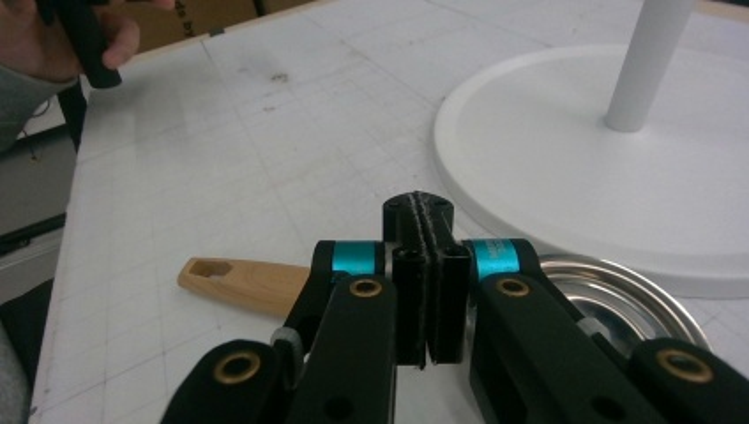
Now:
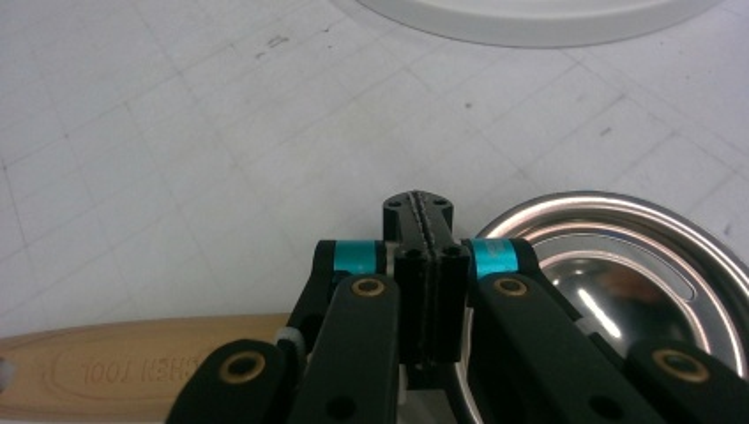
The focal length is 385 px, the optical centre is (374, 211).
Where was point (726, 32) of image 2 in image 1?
out of view
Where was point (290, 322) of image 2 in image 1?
on the gripper
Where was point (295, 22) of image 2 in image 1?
hidden
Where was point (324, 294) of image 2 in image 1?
on the gripper
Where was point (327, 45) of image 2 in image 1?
hidden
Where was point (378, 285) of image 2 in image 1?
on the gripper
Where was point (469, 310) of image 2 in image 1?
on the gripper
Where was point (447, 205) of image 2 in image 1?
on the gripper
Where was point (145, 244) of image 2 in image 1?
out of view
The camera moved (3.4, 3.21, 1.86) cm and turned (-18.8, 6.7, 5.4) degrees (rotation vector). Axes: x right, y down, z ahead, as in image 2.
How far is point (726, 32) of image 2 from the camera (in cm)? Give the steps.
Match in image 1: out of view, so can't triangulate
Estimated depth ≈ 13.5 cm
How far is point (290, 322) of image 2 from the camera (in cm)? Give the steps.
Match in image 1: it moves with the camera, so can't triangulate
Estimated depth ≈ 7.1 cm
